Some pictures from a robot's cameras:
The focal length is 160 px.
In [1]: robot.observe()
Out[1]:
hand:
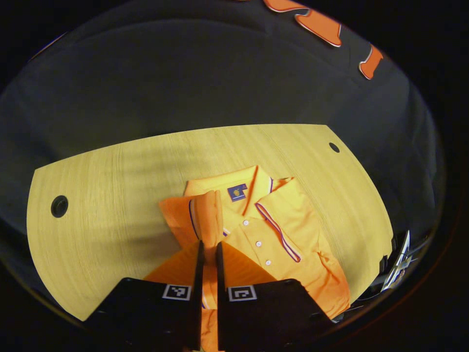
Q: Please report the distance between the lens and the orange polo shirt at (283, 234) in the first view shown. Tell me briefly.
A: Roughly 10.0 inches.
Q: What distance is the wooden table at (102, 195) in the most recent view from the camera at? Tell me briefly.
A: 8.5 inches.
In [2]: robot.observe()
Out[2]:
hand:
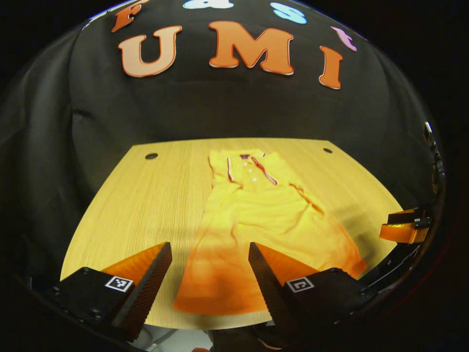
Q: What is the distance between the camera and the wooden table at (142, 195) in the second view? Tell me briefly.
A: Close to 14.9 inches.
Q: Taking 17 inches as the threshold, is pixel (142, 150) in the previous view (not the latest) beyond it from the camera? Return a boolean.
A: false
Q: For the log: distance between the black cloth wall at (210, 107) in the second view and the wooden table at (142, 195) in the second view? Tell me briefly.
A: Close to 19.5 inches.
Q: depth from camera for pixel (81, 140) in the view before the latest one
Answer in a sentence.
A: That's 7.8 inches.
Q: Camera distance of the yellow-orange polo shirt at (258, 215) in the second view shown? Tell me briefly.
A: 13.5 inches, roughly.
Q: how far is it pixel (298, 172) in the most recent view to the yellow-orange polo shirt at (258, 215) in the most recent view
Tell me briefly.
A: Close to 10.7 inches.
